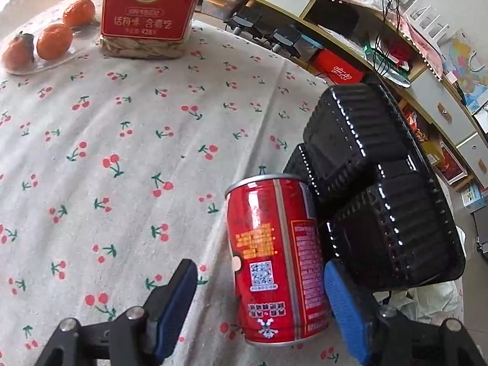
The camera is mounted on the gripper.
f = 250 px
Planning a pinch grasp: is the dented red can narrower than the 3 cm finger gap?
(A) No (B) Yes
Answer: A
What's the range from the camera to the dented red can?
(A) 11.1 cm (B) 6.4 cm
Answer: A
